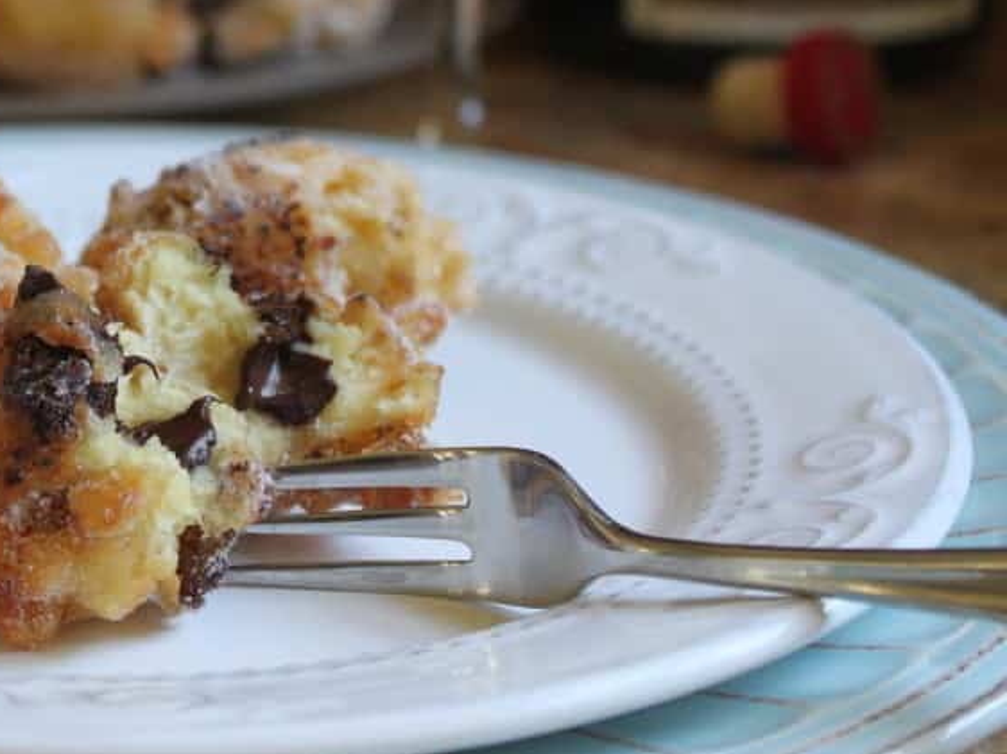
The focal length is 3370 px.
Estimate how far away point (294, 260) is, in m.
0.489
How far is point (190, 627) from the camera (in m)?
0.450
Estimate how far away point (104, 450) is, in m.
0.448
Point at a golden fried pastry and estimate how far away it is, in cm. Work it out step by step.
Location: (305, 230)
Endpoints: (113, 188), (470, 262)
Size in pixels = sqrt((470 - 113)^2 + (262 - 188)^2) = 365 px
Physical size ≈ 5.4 cm
Distance = focal length * physical size / size in pixels = 3370 * 5.4 / 365 = 49.9 cm
